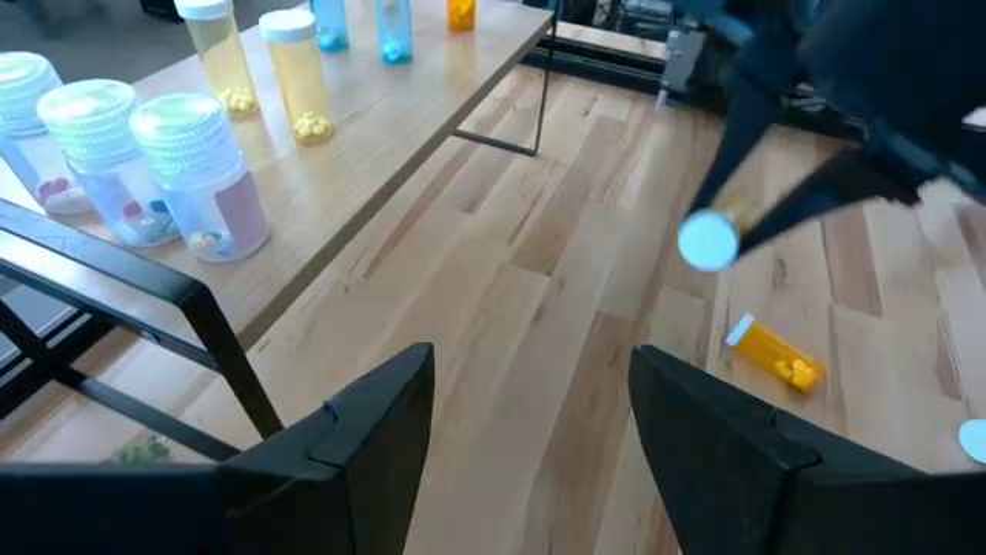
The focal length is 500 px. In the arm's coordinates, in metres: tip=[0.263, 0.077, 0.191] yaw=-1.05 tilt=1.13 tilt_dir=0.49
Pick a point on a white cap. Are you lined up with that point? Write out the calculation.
White cap: pixel (288, 31)
Going straight down, the gripper lands: below the picture
Error right in the picture: about -0.110 m
Error up in the picture: about 0.189 m
Picture right, in the arm's axes = (cos(yaw), sin(yaw)) = (cos(-1.05), sin(-1.05)) = (0.498, -0.867)
Picture up, in the arm's axes = (-sin(yaw), cos(yaw)) = (0.867, 0.498)
Move = error right * picture right + error up * picture up = -0.110 * (0.498, -0.867) + 0.189 * (0.867, 0.498) = (0.109, 0.189) m
New position = tip + move = (0.263, 0.077) + (0.109, 0.189) = (0.372, 0.266) m
Distance to move = sqrt(0.109^2 + 0.189^2) = 0.218 m
Lined up (within 0.02 m)? 0.218 >= 0.02, so no
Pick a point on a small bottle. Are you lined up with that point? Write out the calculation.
Small bottle: pixel (305, 60)
Going straight down, the gripper lands: below the picture
Error right in the picture: about -0.106 m
Error up in the picture: about 0.193 m
Picture right, in the arm's axes = (cos(yaw), sin(yaw)) = (cos(-1.05), sin(-1.05)) = (0.498, -0.867)
Picture up, in the arm's axes = (-sin(yaw), cos(yaw)) = (0.867, 0.498)
Move = error right * picture right + error up * picture up = -0.106 * (0.498, -0.867) + 0.193 * (0.867, 0.498) = (0.115, 0.188) m
New position = tip + move = (0.263, 0.077) + (0.115, 0.188) = (0.378, 0.265) m
Distance to move = sqrt(0.115^2 + 0.188^2) = 0.220 m
Lined up (within 0.02 m)? 0.220 >= 0.02, so no
